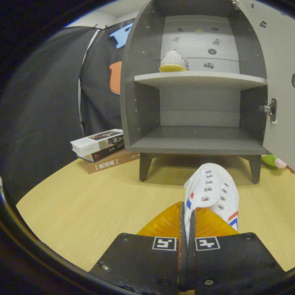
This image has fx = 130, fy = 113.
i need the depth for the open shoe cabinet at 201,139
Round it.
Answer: about 36 cm
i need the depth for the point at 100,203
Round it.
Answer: about 30 cm
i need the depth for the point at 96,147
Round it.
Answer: about 47 cm
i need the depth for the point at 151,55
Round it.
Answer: about 38 cm
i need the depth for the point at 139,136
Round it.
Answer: about 40 cm
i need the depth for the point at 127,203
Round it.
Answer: about 30 cm
